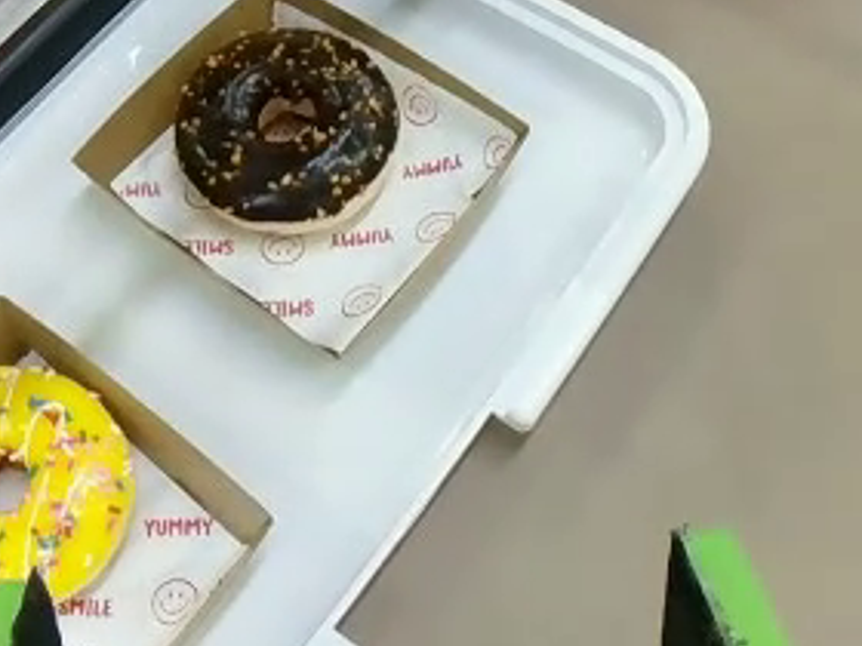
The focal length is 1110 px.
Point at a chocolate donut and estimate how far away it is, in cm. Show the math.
Position in the image: (287, 115)
Edges: (177, 130), (398, 130)
Size in pixels = 398 - 177 = 221 px
Real size ≈ 9.2 cm
Distance = focal length · real size / size in pixels = 1110 · 9.2 / 221 = 46.2 cm
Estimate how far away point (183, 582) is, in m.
0.40
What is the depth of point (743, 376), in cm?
43.2
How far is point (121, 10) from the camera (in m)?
0.29
